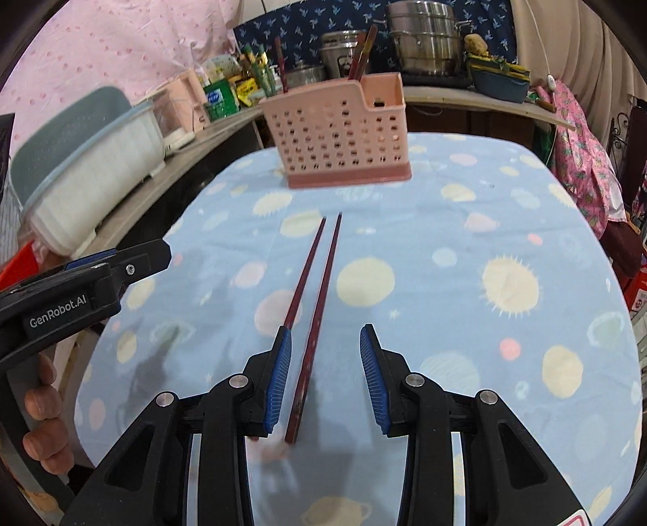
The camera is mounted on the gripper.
<question>i need the depth for point (353, 455)
Give it in meters. Tell me briefly.</question>
<answer>0.132 m, roughly.</answer>
<question>i need the depth for point (449, 92)
Give it in meters. Tell me briefly.</question>
<answer>0.582 m, roughly.</answer>
<question>i need the depth for point (146, 374)
Give it in meters. Tell me briefly.</question>
<answer>0.204 m, roughly.</answer>
<question>i need the depth for point (263, 384)
Give it in meters. Tell me briefly.</question>
<answer>0.079 m, roughly.</answer>
<question>i need the depth for point (380, 256)
Give it in meters. Tell me briefly.</question>
<answer>0.236 m, roughly.</answer>
<question>i need the depth for point (492, 236)
Give it in meters. Tell me briefly.</question>
<answer>0.218 m, roughly.</answer>
<question>What is the distance between the camera and point (339, 263)? Give it in meters. Tell me briefly.</question>
<answer>Somewhere near 0.243 m.</answer>
